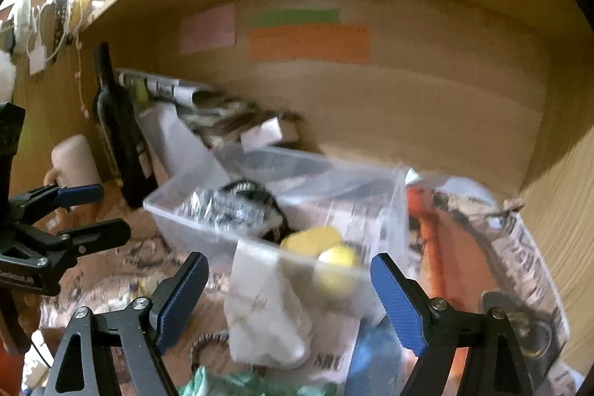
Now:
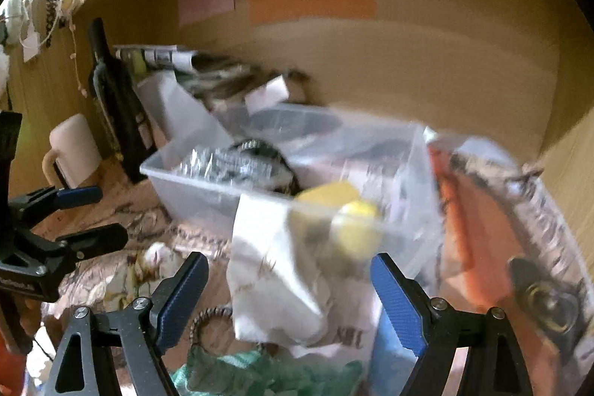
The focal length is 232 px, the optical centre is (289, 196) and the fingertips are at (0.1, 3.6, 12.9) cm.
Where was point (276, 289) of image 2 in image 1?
[266, 321]
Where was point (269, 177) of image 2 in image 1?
[262, 221]
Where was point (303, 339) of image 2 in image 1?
[288, 362]
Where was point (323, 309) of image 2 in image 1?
[305, 339]
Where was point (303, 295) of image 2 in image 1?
[289, 326]
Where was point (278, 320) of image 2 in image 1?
[268, 346]
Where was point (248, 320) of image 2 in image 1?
[242, 346]
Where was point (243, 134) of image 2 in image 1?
[238, 171]
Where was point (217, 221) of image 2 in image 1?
[214, 257]
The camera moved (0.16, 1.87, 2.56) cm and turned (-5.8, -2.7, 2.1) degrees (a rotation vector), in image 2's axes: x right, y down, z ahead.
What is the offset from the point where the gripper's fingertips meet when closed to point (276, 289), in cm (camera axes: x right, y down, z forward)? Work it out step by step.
Match in image 1: (266, 321)
Lens distortion: too large to triangulate
Estimated depth ~ 12.6 cm
Right of the camera ~ -0.8 cm
Down from the camera ~ 5.4 cm
Offset = (right, down, depth) - fingertips = (-0.8, 5.4, 12.6) - (0.1, 3.6, 12.9) = (-0.9, 1.8, -0.3) cm
Between the fingers? maybe
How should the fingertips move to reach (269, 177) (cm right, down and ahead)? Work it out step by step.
Match in image 1: (262, 221)
Lens distortion: small
Corrected for the turn = (262, 221) rotated by (5.8, 2.7, -2.1) degrees = (274, 198)
Parallax in y = 198 - 177 = 21 px
Pixels from centre = 198 - 196 = 2 px
Depth = (focal length * move down - pixels from centre * move ahead) / parallax = (232 * 1.87 - 2 * 2.56) / 21 = (433.84 - 5.12) / 21 = 428.72 / 21 = 20.4 cm
Right of the camera = (x - centre x) * depth / focal length = (269 - 289) * 20.4 / 232 = -1.8 cm
Down from the camera = (y - centre y) * depth / focal length = (177 - 196) * 20.4 / 232 = -1.7 cm
Offset = (right, down, depth) - fingertips = (-1.8, -1.7, 20.4) - (0.1, 3.6, 12.9) = (-1.9, -5.3, 7.5) cm
Between the fingers? no
